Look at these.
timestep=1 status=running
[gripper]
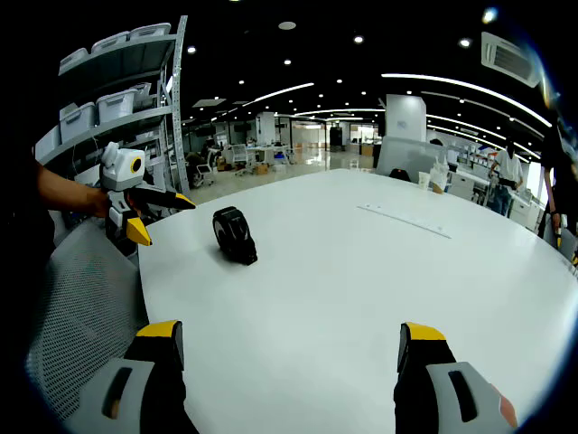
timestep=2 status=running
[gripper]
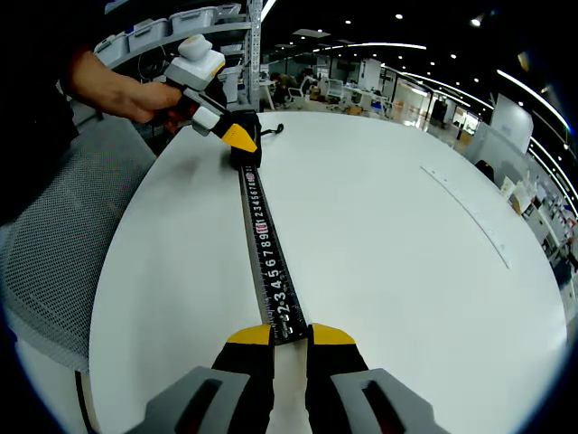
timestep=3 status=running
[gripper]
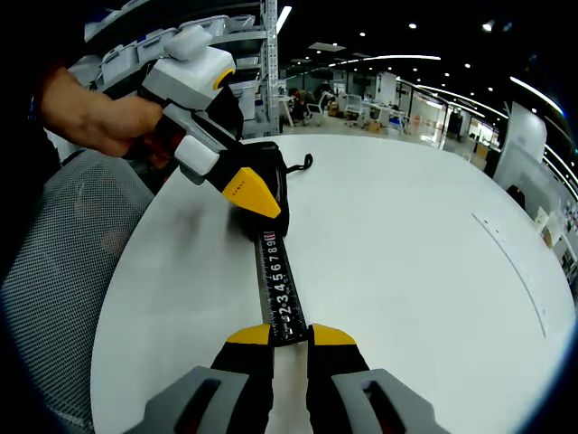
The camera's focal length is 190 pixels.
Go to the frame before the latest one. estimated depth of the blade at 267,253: 16 cm
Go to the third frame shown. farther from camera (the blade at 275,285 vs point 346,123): Point 346,123
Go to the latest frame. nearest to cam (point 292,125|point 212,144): Point 212,144
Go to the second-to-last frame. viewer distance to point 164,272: 15 cm
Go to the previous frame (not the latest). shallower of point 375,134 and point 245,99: Point 375,134
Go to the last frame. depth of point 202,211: 24 cm
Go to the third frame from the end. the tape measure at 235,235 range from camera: 31 cm
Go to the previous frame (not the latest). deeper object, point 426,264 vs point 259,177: Point 259,177
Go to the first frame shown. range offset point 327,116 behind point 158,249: 434 cm
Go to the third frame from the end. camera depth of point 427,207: 54 cm
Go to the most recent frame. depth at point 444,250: 18 cm
